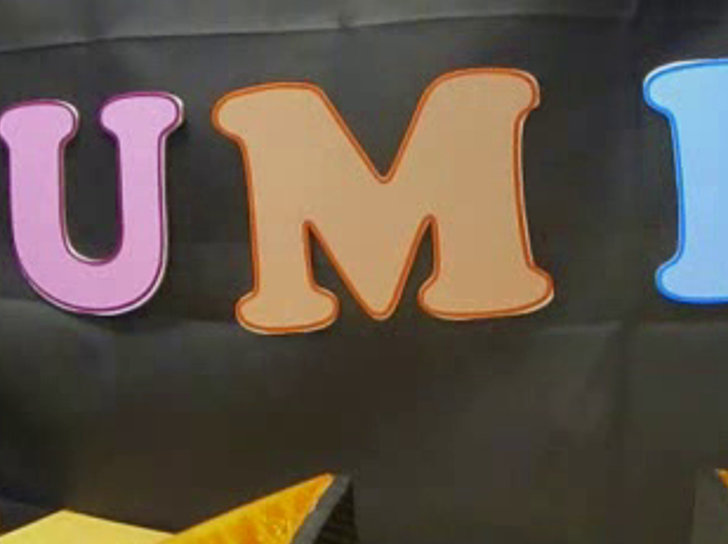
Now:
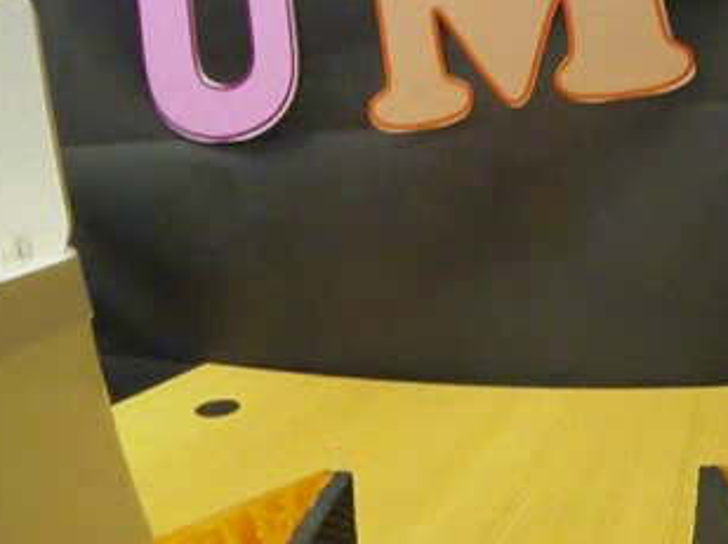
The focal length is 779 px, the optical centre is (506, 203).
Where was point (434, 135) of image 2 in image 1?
[299, 338]
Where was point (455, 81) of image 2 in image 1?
[322, 291]
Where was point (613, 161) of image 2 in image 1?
[471, 372]
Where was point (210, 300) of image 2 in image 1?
[70, 456]
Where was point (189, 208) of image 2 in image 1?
[51, 373]
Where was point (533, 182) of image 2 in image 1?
[393, 384]
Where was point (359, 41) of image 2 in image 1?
[230, 237]
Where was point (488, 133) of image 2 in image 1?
[351, 339]
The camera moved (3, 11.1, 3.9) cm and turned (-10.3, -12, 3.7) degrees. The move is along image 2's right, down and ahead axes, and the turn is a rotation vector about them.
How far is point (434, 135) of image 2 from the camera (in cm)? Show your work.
In image 1: (299, 338)
Lens distortion: too large to triangulate
Depth by eye: about 87.9 cm
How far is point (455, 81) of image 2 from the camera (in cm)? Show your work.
In image 1: (322, 291)
Lens distortion: too large to triangulate
Depth by eye: about 86.4 cm
